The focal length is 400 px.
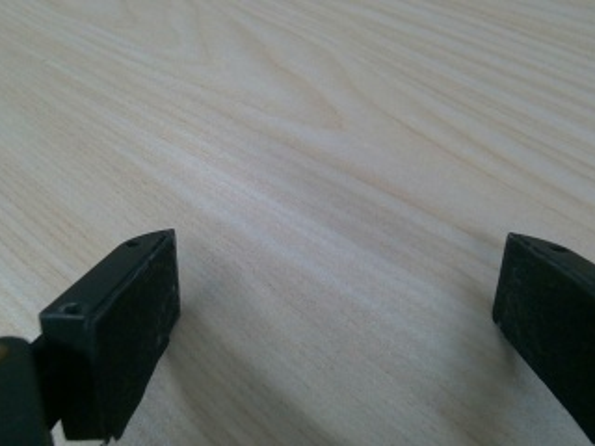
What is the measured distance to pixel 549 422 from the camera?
0.090 meters

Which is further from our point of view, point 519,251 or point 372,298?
point 372,298

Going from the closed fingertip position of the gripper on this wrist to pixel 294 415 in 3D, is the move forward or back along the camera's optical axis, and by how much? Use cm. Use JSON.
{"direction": "back", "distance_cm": 2.2}

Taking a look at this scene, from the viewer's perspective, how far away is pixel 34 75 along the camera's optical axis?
14.3 centimetres

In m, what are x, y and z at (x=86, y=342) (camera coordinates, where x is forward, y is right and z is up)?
(0.056, -0.029, -0.017)

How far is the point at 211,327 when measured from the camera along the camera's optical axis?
0.100 m

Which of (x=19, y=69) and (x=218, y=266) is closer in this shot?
(x=218, y=266)

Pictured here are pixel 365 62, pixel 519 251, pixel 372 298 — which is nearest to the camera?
pixel 519 251

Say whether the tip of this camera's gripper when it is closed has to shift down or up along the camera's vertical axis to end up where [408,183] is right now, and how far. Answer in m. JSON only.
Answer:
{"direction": "up", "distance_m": 0.021}

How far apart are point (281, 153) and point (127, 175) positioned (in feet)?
0.156

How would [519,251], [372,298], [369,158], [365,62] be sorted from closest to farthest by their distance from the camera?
[519,251]
[372,298]
[369,158]
[365,62]

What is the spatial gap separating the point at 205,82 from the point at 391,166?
7.1 centimetres

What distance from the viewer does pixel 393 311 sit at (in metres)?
0.102

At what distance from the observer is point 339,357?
97 millimetres

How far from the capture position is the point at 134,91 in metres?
0.139

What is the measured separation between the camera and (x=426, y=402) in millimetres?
92

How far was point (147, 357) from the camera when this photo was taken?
0.240 feet

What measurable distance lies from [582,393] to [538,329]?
1.3 centimetres

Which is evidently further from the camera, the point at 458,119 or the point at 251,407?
the point at 458,119

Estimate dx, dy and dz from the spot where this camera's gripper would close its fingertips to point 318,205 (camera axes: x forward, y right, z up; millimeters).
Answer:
(5, -2, 14)

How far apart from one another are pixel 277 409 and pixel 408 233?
57mm

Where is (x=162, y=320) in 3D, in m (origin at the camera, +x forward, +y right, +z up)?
(0.085, -0.028, -0.021)

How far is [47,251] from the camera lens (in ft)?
0.360

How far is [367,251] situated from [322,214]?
0.017 m

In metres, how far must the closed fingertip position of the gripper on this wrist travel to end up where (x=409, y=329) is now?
0.029

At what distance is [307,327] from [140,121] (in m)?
0.087

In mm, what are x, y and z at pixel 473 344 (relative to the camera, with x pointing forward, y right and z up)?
(99, 43, -30)
